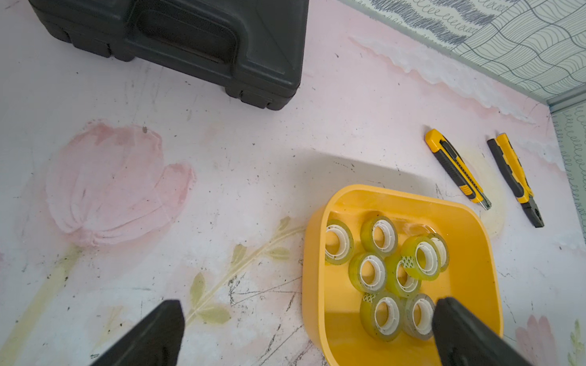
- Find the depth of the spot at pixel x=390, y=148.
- 0.386 m
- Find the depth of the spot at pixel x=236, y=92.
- 0.290 m
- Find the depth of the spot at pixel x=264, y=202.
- 0.298 m
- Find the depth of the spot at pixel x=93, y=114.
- 0.254 m
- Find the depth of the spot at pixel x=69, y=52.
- 0.257 m
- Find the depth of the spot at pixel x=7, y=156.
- 0.226 m
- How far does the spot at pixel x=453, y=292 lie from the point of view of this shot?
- 0.363 m
